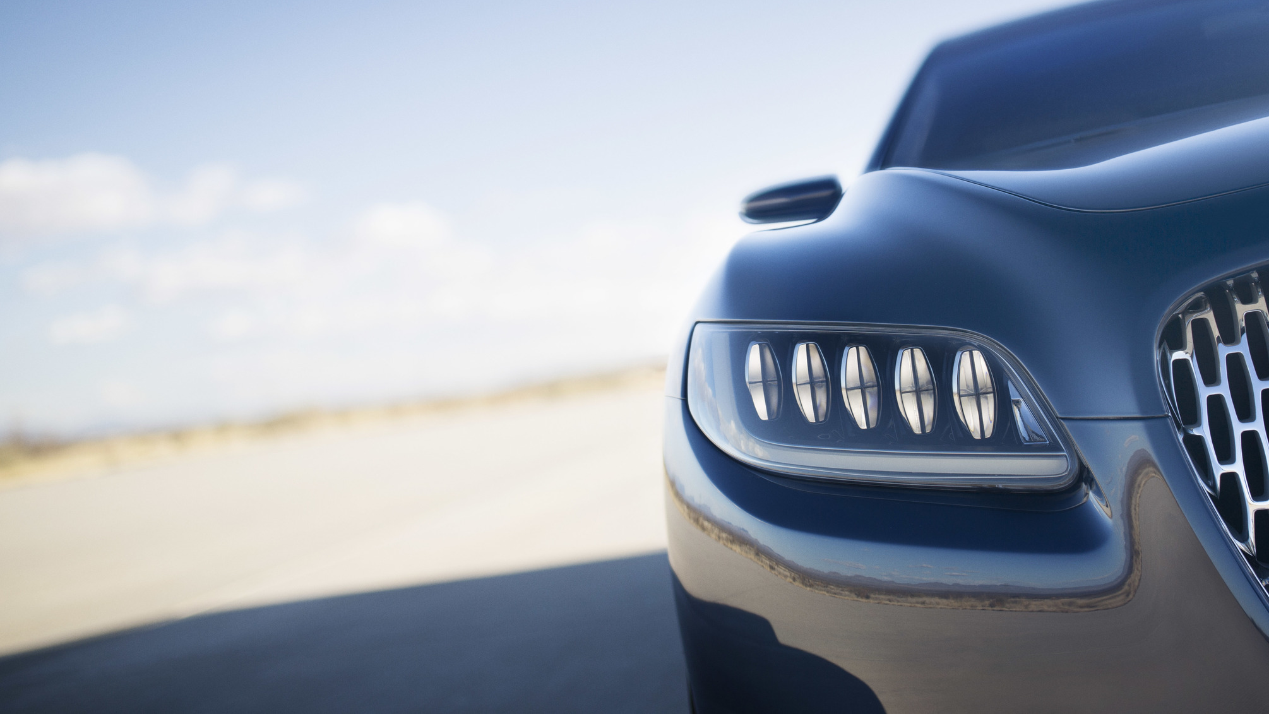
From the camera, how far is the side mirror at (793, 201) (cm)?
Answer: 215.8 cm.
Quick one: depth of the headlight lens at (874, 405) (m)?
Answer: 1.213 m.
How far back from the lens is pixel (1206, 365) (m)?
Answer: 1.150 m.
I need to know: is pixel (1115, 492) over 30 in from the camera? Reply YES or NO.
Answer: YES.
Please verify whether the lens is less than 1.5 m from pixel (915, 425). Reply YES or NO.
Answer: YES.
